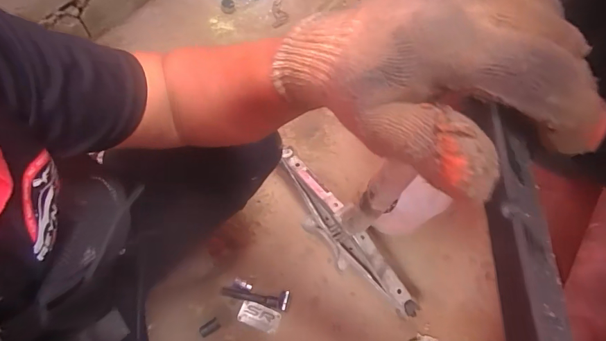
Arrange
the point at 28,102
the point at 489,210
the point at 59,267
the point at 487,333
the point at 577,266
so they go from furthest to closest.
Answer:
the point at 487,333, the point at 577,266, the point at 59,267, the point at 28,102, the point at 489,210

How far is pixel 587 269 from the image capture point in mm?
711

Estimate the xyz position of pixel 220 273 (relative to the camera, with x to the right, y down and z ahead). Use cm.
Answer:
(-17.7, 22.2, 83.3)

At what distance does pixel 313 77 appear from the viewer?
0.722ft

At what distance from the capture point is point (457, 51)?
15.3cm

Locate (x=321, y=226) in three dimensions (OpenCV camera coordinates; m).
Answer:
(0.042, 0.130, 0.889)

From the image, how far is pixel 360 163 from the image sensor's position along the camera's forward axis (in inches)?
39.45

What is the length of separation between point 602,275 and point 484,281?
244 millimetres

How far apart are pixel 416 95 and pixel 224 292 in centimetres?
74.3

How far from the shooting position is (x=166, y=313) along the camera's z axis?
0.78 metres

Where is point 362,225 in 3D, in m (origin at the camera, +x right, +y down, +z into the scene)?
(0.110, 0.102, 0.717)

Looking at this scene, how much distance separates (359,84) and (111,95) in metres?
0.22

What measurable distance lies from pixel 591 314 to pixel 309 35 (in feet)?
2.39

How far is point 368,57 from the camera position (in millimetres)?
175

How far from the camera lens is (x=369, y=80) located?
0.17m

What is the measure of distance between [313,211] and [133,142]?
1.892 feet

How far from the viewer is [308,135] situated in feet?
3.32

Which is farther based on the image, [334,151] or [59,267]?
[334,151]

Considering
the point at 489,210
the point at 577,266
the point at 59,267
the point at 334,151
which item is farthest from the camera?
the point at 334,151

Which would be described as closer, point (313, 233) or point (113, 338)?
point (113, 338)

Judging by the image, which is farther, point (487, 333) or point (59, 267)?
point (487, 333)

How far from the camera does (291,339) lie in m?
0.81

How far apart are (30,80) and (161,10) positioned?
3.139ft
